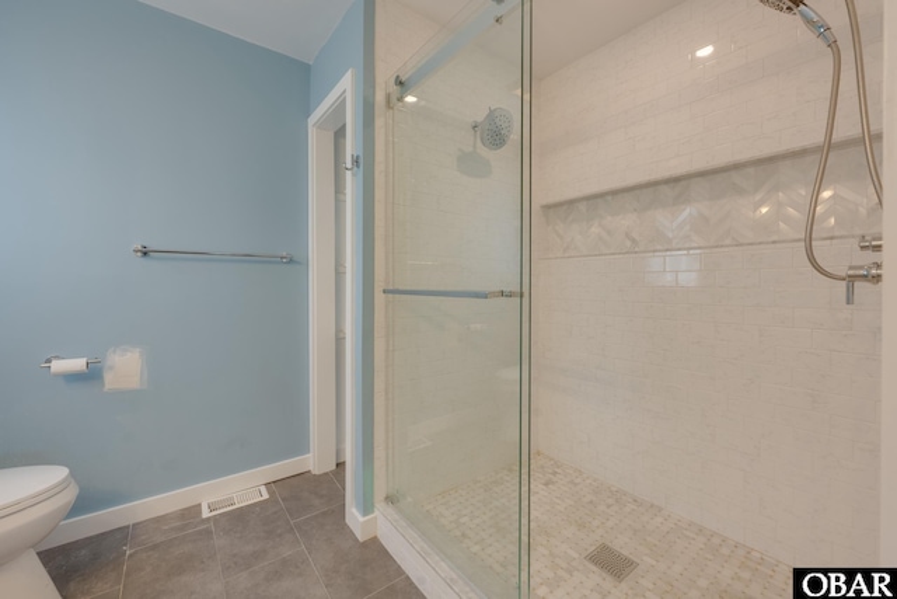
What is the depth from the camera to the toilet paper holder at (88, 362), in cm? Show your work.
Opposite edges: (40, 364), (101, 360)
Actual span across the view ≈ 26.7 cm
Apparent span = √((101 - 40)² + (364 - 360)²) = 61 px
Focal length ≈ 360 px
Distance = focal length · actual span / apparent span = 360 · 26.7 / 61 = 157.6 cm
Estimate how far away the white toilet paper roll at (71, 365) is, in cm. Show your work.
Opposite edges: (49, 367), (88, 365)
Actual span across the view ≈ 17.1 cm
Apparent span = √((88 - 49)² + (367 - 365)²) = 39 px
Distance = focal length · actual span / apparent span = 360 · 17.1 / 39 = 157.8 cm
